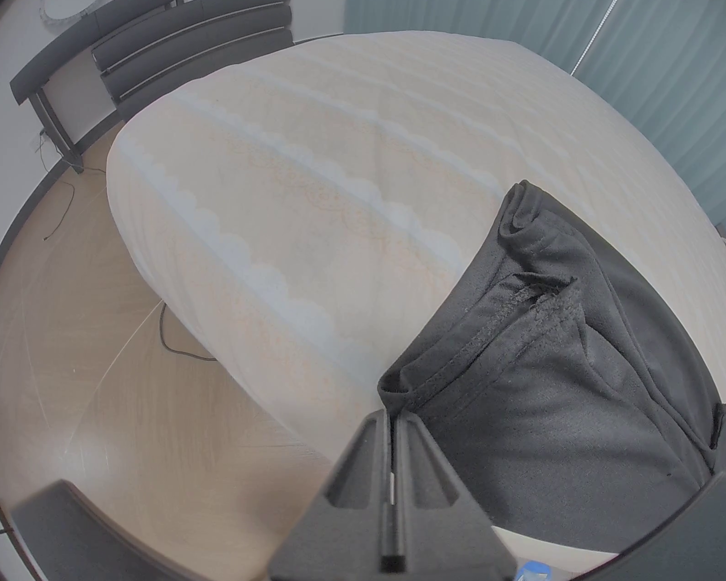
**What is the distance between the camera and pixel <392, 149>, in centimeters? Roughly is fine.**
about 16 cm

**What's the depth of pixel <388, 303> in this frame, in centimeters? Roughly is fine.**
about 11 cm

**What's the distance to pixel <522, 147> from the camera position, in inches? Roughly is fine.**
about 7 in

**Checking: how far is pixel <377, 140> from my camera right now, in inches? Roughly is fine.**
about 6 in

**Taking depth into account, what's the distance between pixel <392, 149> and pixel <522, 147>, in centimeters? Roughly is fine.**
about 14 cm

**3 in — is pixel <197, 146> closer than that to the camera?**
no

